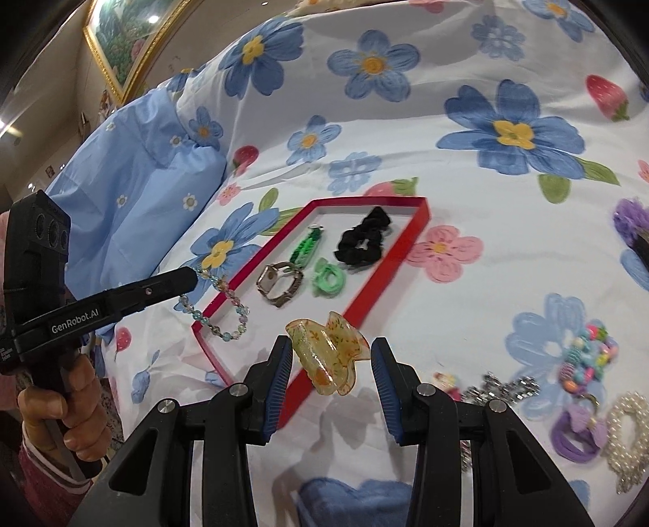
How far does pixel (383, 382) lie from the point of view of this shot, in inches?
3.6 in
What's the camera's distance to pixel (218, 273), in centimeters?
42.1 cm
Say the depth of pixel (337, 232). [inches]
13.8 in
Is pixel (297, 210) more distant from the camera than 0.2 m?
yes
